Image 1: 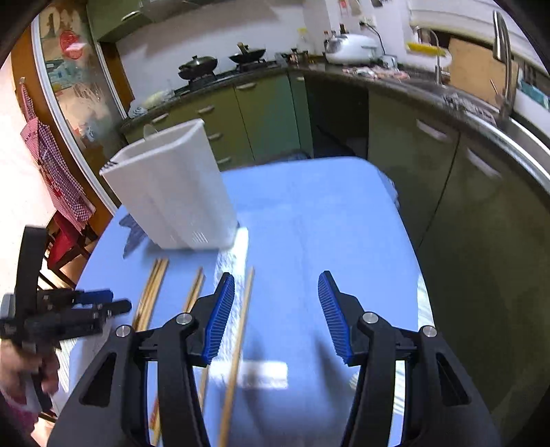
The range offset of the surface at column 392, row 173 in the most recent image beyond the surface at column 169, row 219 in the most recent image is 45.4 cm.
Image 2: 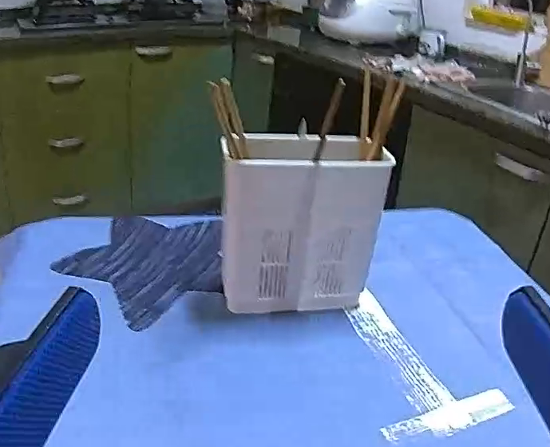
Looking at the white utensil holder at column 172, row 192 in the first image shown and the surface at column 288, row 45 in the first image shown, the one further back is the surface at column 288, row 45 in the first image shown.
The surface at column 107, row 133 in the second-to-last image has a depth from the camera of 98.9 cm.
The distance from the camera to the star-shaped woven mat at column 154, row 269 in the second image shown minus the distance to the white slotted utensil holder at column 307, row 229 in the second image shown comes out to 8.7 cm.
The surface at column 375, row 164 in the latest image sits 40.4 cm from the camera.
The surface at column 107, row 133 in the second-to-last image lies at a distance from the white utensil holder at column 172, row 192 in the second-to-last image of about 140.5 cm.
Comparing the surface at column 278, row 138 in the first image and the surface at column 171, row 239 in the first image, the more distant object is the surface at column 278, row 138 in the first image.
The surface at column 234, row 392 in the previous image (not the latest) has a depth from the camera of 15.5 cm.
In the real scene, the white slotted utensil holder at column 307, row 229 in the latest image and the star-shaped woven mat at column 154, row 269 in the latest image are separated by 18.4 cm, point to point.
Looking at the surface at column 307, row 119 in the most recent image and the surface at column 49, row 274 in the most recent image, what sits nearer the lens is the surface at column 49, row 274 in the most recent image.
